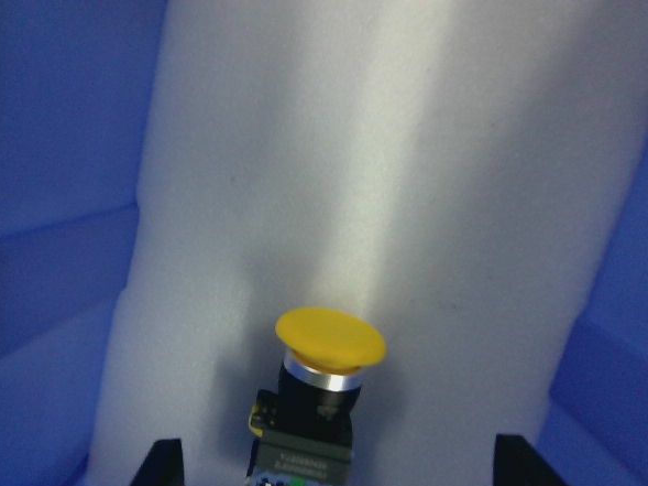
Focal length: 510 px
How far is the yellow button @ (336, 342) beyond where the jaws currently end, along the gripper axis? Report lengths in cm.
around 3.0 cm
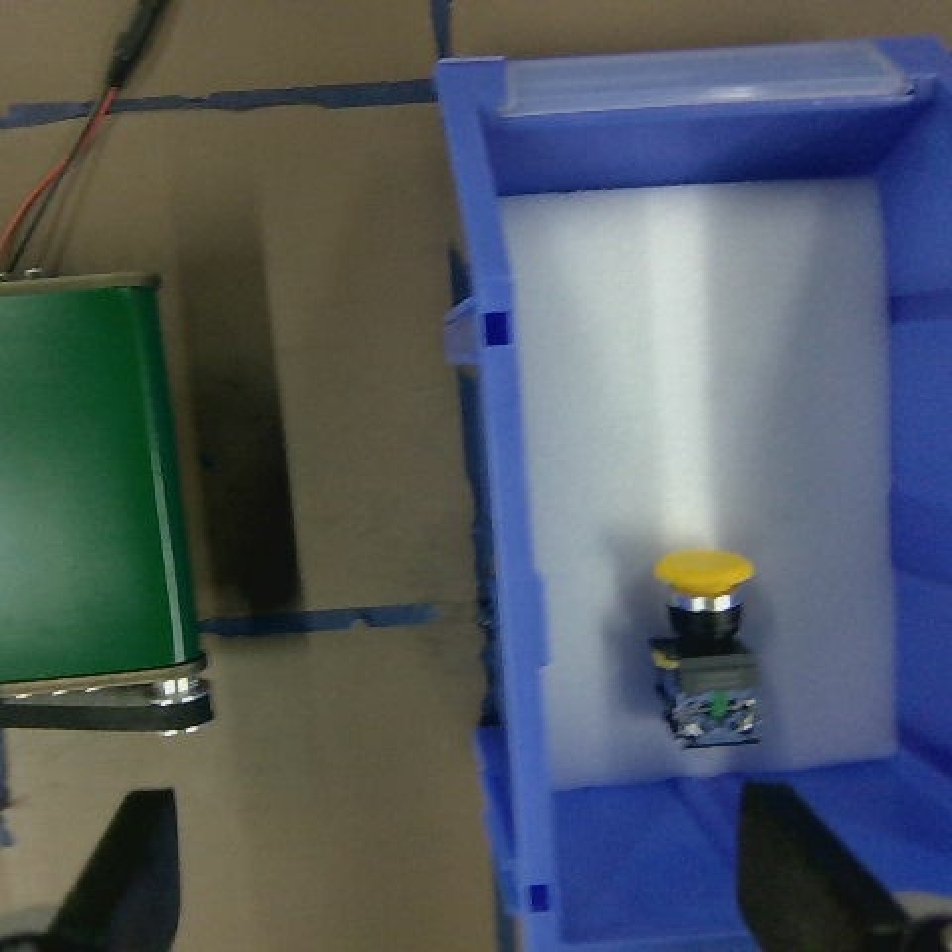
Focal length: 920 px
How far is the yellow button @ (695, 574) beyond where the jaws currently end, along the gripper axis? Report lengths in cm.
around 23.0 cm
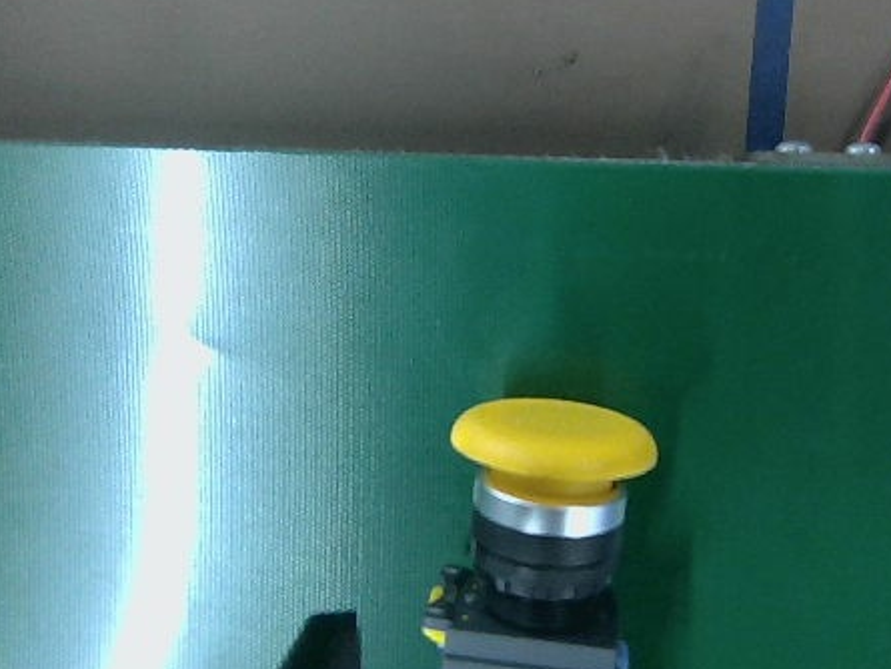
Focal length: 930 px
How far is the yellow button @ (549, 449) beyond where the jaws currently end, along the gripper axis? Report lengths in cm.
around 1.8 cm
